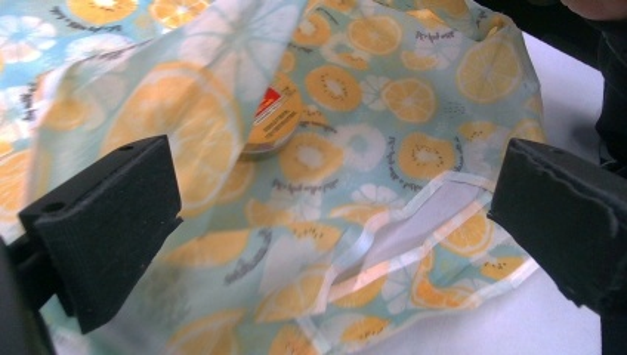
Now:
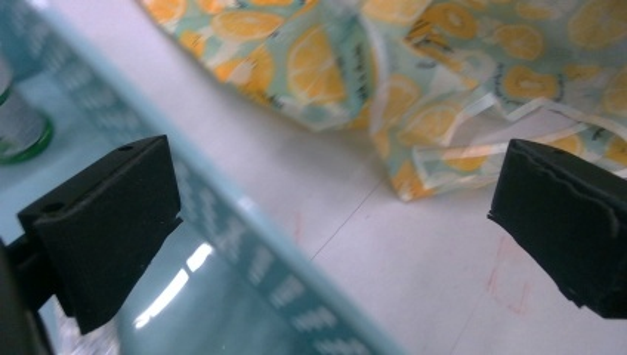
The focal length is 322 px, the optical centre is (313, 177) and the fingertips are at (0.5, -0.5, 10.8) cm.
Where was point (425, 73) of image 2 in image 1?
[254, 272]
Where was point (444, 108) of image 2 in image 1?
[305, 274]
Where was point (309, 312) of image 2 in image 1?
out of view
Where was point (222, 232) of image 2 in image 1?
out of view
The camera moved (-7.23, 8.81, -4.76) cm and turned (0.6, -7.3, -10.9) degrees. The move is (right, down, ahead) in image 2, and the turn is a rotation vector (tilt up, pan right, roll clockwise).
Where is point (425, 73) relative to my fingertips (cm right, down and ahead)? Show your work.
Same point in image 1: (254, 272)
Lens distortion: small
With the camera's turn undone = (254, 272) rotated by (-0.6, 7.3, 10.9) degrees = (278, 265)
Parallax in y = 265 - 73 = 192 px
Pixels from centre = 265 - 177 = 88 px
Depth = (focal length * move down - pixels from centre * move ahead) / parallax = (322 * 8.81 - 88 * (-4.76)) / 192 = (2836.82 - (-418.88)) / 192 = 3255.7 / 192 = 17.0 cm
Right of the camera = (x - centre x) * depth / focal length = (425 - 313) * 17.0 / 322 = 5.9 cm
Down from the camera = (y - centre y) * depth / focal length = (73 - 177) * 17.0 / 322 = -5.5 cm
Offset = (right, down, depth) - fingertips = (5.9, -5.5, 17.0) - (0.5, -0.5, 10.8) = (5.4, -5.0, 6.2) cm
Is that point where the fingertips would close? no
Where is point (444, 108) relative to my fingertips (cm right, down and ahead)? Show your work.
Same point in image 1: (305, 274)
Lens distortion: small
With the camera's turn undone = (305, 274) rotated by (-0.6, 7.3, 10.9) degrees = (327, 278)
Parallax in y = 278 - 108 = 170 px
Pixels from centre = 278 - 177 = 101 px
Depth = (focal length * move down - pixels from centre * move ahead) / parallax = (322 * 8.81 - 101 * (-4.76)) / 170 = (2836.82 - (-480.76)) / 170 = 3317.58 / 170 = 19.5 cm
Right of the camera = (x - centre x) * depth / focal length = (444 - 313) * 19.5 / 322 = 7.9 cm
Down from the camera = (y - centre y) * depth / focal length = (108 - 177) * 19.5 / 322 = -4.2 cm
Offset = (right, down, depth) - fingertips = (7.9, -4.2, 19.5) - (0.5, -0.5, 10.8) = (7.4, -3.7, 8.7) cm
Is that point where the fingertips would close? no
